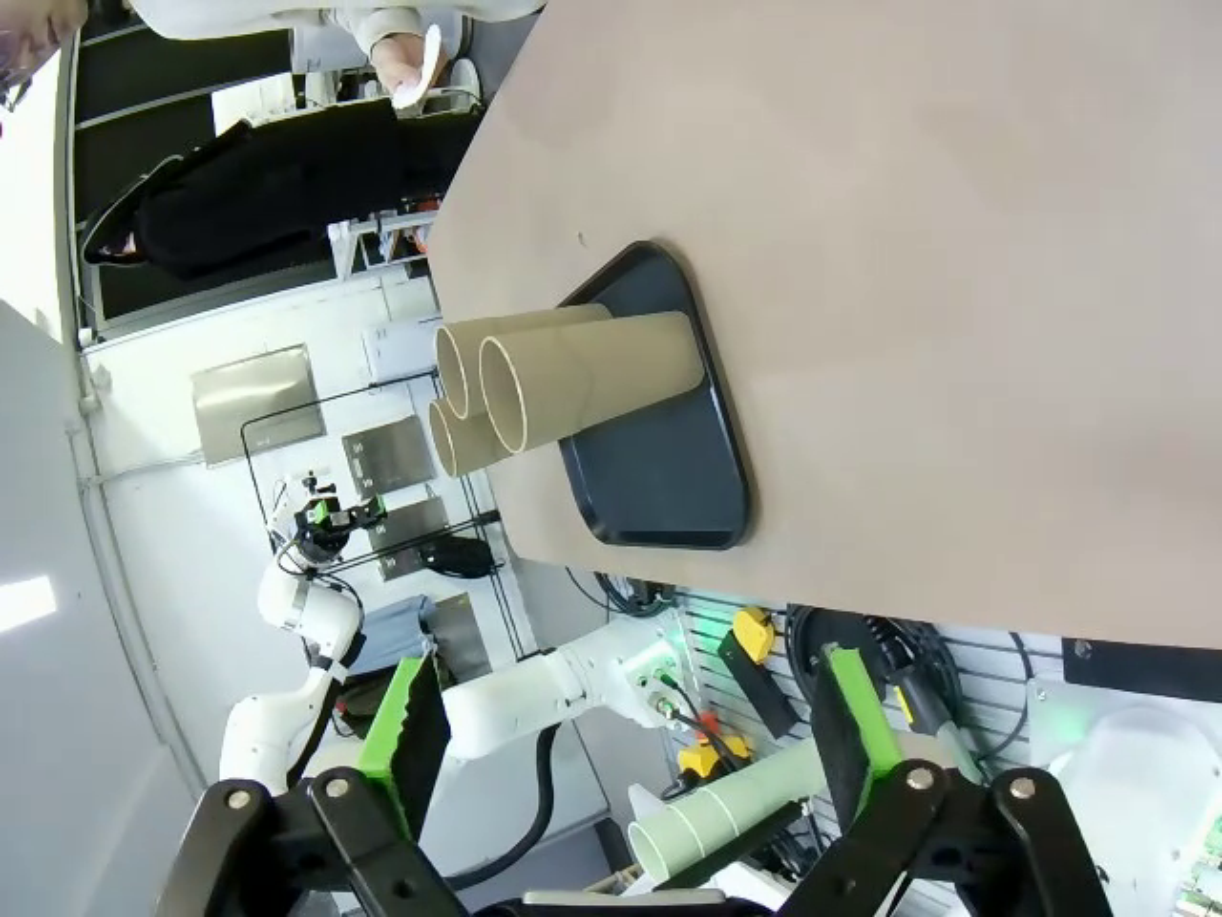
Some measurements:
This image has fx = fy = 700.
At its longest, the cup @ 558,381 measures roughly 16.4 cm.
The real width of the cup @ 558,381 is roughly 7.1 cm.
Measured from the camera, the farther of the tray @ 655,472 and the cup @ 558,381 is the tray.
